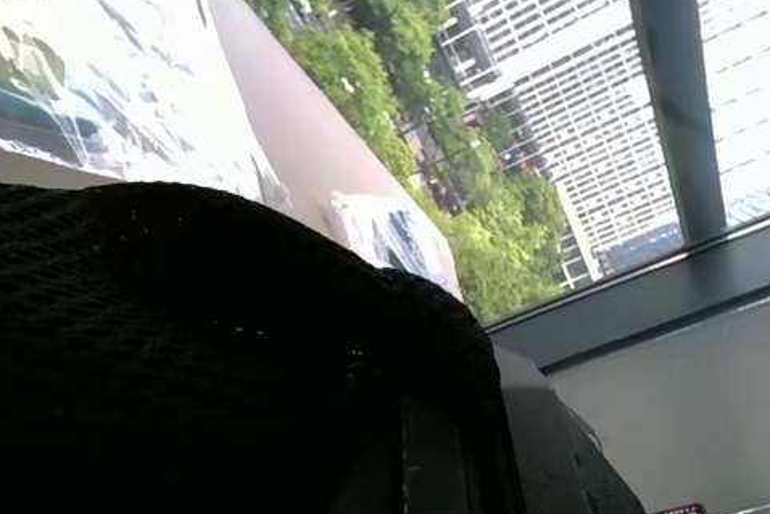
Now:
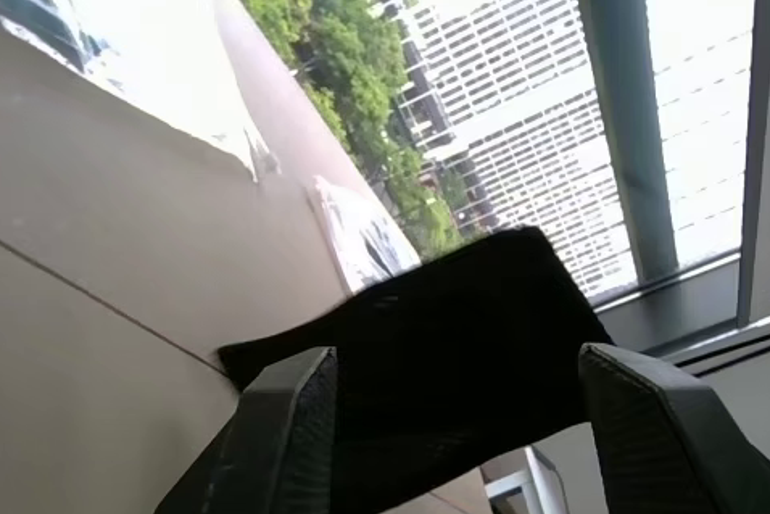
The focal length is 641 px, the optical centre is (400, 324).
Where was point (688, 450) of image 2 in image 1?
on the gripper
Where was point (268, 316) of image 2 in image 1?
hidden
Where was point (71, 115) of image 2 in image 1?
hidden
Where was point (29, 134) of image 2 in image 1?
hidden
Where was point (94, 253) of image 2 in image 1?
hidden
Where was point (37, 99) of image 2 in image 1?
hidden
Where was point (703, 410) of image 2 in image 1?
on the gripper
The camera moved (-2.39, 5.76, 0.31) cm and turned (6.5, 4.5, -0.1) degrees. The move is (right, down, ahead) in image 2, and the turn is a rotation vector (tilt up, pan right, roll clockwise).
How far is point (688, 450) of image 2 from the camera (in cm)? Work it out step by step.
Same point in image 1: it moves with the camera, so can't triangulate
Estimated depth ≈ 6.7 cm
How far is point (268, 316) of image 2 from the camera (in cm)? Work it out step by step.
Same point in image 1: hidden, so can't triangulate
Estimated depth ≈ 30.6 cm
